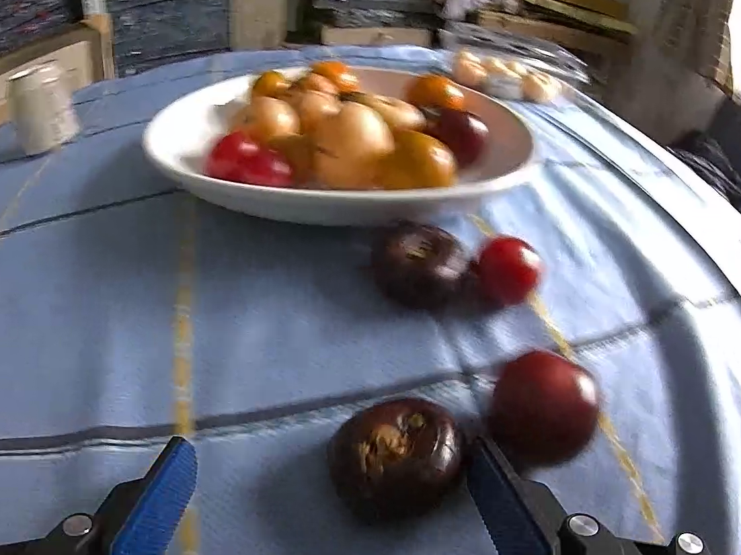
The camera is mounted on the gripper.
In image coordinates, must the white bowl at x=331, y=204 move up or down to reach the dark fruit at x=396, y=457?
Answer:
down
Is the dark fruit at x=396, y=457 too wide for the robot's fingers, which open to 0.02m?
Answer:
yes
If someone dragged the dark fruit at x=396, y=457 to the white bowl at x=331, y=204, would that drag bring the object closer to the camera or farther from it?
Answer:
farther
